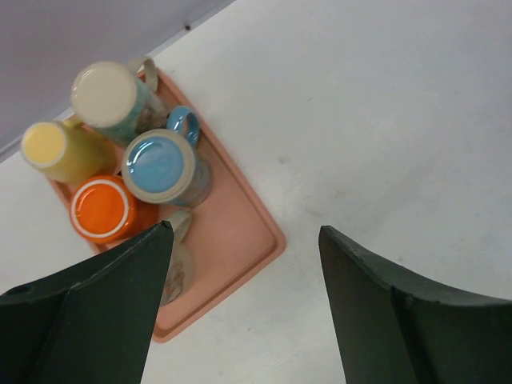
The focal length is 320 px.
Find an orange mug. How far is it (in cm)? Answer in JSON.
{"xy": [107, 214], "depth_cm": 37.3}
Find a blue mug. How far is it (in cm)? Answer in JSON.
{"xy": [164, 170], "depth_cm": 34.5}
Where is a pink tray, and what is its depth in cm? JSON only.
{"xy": [234, 238], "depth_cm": 45.0}
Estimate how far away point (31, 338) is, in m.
0.059
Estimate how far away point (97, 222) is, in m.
0.372
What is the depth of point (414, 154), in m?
0.466
